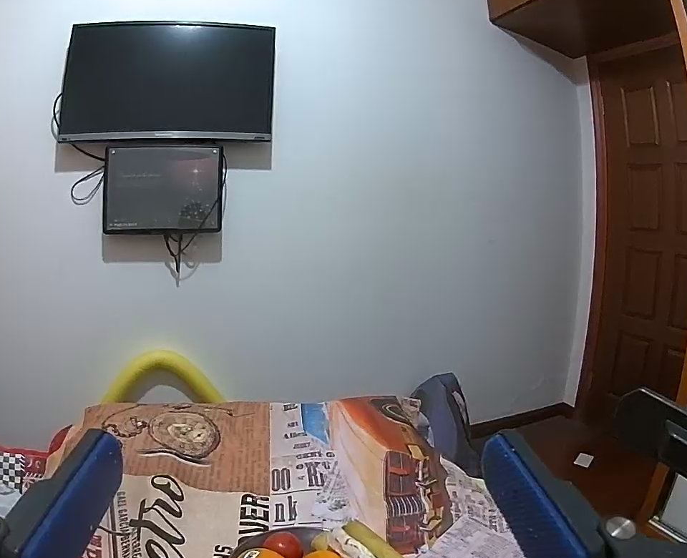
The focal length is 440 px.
further back: the newspaper-print cloth at <188, 525> or the blue chair at <444, 410> ... blue chair
estimated 3D distance, the wooden door at <650, 247> to the spot at pixel <39, 383> (meters) ... 2.67
the TV at <167, 82> distance from lens (meters) ... 1.27
distance from the blue chair at <444, 410> to the newspaper-print cloth at <188, 525> (meters) ... 1.30
closer one (the spot at pixel <26, 305>, the wooden door at <650, 247>) ... spot at pixel <26, 305>
camera range to the red tomato at <283, 544> (meters) ... 0.44
spatial distance the spot at pixel <48, 186> to the TV at <167, 82> (meters) ... 0.53
